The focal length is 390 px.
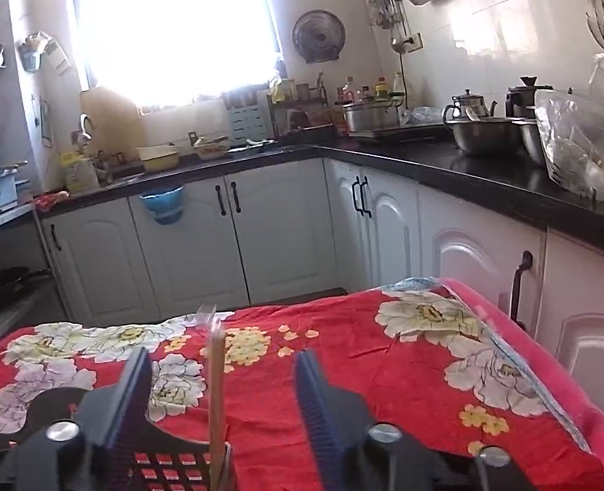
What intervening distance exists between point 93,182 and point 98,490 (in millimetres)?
1959

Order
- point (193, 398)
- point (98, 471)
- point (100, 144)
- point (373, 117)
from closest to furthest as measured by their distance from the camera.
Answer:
1. point (98, 471)
2. point (193, 398)
3. point (373, 117)
4. point (100, 144)

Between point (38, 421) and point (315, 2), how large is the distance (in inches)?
89.36

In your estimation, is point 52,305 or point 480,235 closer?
point 480,235

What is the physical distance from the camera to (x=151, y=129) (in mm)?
1936

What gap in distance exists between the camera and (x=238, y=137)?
2001mm

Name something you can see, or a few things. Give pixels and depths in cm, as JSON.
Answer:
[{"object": "pale chopsticks", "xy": [216, 397], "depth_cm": 16.9}]

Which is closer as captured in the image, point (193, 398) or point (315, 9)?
point (193, 398)

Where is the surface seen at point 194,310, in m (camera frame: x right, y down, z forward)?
(-0.475, 0.290, 1.669)

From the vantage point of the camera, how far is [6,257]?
55.58 inches

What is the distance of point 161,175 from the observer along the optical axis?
150.0cm

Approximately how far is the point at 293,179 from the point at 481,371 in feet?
4.220

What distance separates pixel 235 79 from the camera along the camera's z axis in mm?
2002

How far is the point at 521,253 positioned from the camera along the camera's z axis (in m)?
0.488

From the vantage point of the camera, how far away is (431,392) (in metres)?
0.357

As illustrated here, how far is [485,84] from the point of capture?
1206mm

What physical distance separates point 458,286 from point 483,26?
103.8 cm

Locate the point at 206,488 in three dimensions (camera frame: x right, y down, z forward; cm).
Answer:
(-5.0, 14.4, 19.2)
